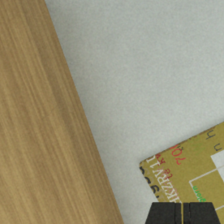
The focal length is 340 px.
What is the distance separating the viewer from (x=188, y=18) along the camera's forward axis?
0.499 ft

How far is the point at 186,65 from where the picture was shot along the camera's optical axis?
158 mm

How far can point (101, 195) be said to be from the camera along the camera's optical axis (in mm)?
159

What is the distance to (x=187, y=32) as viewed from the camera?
6.05 inches

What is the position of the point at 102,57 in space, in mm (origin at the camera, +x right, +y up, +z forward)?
(-4, 26, 163)

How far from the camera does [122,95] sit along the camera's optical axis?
16.6 cm

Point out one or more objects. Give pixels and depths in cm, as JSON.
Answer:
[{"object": "card", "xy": [221, 182], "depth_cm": 16.9}, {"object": "block", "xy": [7, 134], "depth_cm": 14.3}]

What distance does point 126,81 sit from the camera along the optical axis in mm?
164

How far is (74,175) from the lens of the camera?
0.144 metres

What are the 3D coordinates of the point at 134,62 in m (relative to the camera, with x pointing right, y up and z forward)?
(0.010, 0.023, 0.161)

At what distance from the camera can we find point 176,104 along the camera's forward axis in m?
0.163
